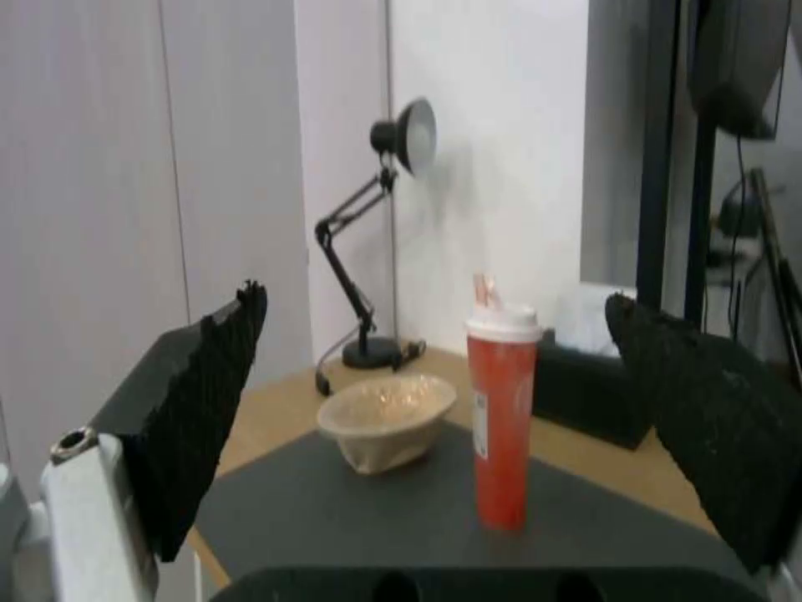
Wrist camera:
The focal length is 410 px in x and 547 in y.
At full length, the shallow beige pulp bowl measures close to 185 millimetres.
